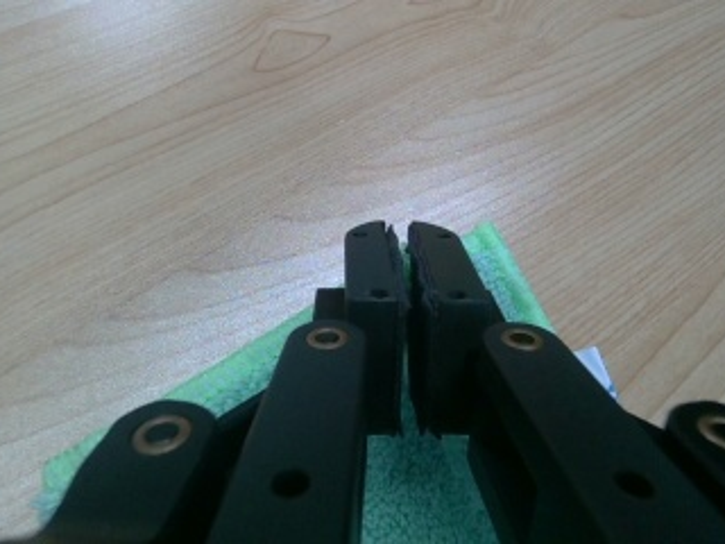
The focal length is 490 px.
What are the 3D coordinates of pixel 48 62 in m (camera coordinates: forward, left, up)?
(0.153, 0.099, 0.066)

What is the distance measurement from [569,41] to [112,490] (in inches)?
8.29

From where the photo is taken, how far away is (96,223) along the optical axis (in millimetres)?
137

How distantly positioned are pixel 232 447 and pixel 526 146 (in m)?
0.14

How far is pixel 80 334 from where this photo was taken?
4.95 inches

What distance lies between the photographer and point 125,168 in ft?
0.47

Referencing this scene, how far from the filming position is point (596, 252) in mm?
159

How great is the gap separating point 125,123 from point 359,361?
0.397 feet

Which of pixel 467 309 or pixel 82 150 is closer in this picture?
pixel 467 309

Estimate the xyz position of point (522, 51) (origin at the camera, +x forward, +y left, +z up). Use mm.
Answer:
(186, -61, 84)

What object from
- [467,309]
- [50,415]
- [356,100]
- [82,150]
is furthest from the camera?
[356,100]

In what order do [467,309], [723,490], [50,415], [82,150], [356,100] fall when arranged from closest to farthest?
[723,490] → [467,309] → [50,415] → [82,150] → [356,100]

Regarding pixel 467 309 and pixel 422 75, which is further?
pixel 422 75

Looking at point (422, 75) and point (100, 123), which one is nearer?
point (100, 123)

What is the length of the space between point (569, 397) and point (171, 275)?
108mm

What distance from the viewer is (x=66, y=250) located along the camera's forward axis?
0.13 metres

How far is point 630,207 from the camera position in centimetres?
16.7

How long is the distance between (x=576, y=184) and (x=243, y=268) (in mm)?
114

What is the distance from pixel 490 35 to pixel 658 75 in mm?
70

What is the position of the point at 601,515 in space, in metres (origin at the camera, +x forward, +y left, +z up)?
(0.046, -0.023, -0.023)

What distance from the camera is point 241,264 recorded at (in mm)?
139

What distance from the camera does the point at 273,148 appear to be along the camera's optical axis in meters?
0.15

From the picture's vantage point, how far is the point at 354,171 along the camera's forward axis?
0.510ft
